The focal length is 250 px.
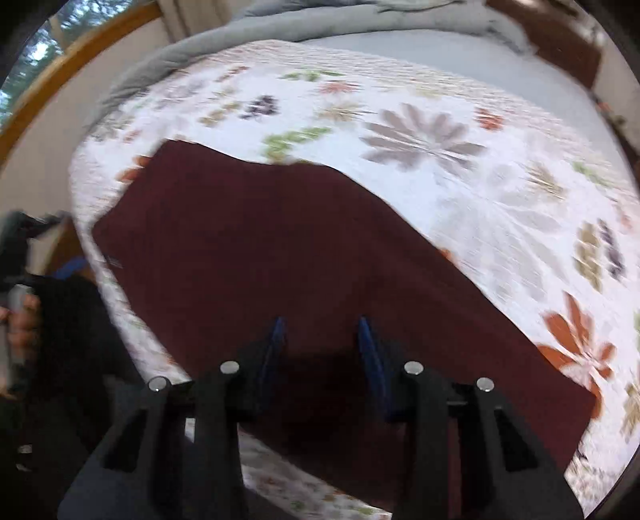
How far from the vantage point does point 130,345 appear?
19.5 centimetres

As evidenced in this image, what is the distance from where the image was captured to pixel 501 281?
17.9 centimetres

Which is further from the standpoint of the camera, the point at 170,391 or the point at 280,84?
the point at 280,84

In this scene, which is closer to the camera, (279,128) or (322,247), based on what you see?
(322,247)

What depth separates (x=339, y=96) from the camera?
35.0 centimetres

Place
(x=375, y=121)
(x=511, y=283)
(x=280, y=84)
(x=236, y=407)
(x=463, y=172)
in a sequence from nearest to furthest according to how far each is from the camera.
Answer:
(x=236, y=407) < (x=511, y=283) < (x=463, y=172) < (x=375, y=121) < (x=280, y=84)

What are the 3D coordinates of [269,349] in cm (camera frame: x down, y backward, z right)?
(3.5, -9.2, -2.1)

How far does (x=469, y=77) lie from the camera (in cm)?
41.4

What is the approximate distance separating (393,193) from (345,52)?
59.0 cm

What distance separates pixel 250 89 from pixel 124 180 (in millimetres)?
297

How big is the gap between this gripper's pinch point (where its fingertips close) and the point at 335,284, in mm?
67

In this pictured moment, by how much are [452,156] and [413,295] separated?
19.7 cm

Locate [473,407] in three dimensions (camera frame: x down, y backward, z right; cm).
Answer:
(4.8, -5.9, 5.0)

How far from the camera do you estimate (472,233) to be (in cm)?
20.3

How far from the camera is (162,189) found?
10.49 inches

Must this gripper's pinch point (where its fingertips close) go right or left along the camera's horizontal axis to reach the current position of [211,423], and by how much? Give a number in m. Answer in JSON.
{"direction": "left", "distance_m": 0.032}

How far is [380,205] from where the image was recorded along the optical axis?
0.222 metres

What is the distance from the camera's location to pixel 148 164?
0.302m

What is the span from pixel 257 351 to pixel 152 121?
57.0 centimetres

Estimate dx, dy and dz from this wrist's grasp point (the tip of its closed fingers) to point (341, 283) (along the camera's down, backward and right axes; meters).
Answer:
(-0.020, -0.063, 0.014)

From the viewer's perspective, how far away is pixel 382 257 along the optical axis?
0.198 meters

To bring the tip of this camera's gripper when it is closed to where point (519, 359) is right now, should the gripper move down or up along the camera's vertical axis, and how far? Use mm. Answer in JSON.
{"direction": "down", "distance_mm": 46}

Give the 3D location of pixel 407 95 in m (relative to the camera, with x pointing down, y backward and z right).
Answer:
(-0.300, -0.345, 0.153)

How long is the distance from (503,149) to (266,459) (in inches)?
18.24

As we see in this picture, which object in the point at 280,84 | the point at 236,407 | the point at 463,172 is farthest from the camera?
the point at 280,84

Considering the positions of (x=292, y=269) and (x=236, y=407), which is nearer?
(x=236, y=407)

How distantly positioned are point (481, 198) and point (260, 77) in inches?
20.12
